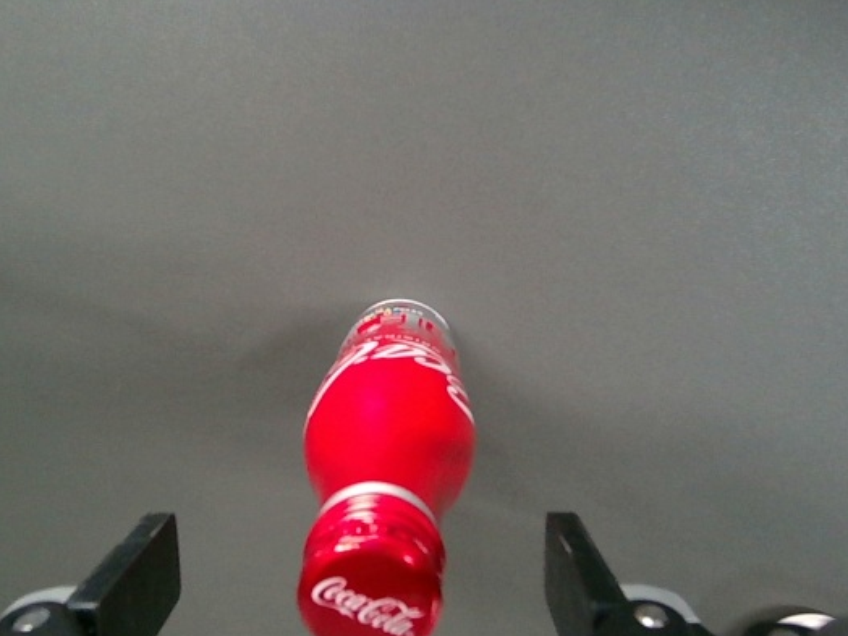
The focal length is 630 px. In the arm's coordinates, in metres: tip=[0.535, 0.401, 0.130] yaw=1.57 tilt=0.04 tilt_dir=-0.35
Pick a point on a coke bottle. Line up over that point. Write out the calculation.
Coke bottle: at (384, 473)
Where the gripper would land: (354, 524)
Error right in the picture ≈ 0.008 m
Error up in the picture ≈ 0.011 m
Picture right, in the arm's axes = (cos(yaw), sin(yaw)) = (cos(1.57), sin(1.57)) = (0.001, 1.000)
Picture up, in the arm's axes = (-sin(yaw), cos(yaw)) = (-1.000, 0.001)
Move = error right * picture right + error up * picture up = 0.008 * (0.001, 1.000) + 0.011 * (-1.000, 0.001) = (-0.011, 0.008) m
New position = tip + move = (0.535, 0.401) + (-0.011, 0.008) = (0.524, 0.409) m
Length of the move = sqrt((-0.011)^2 + 0.008^2) = 0.014 m
Already lined up (within 0.02 m)? 0.014 < 0.02, so yes
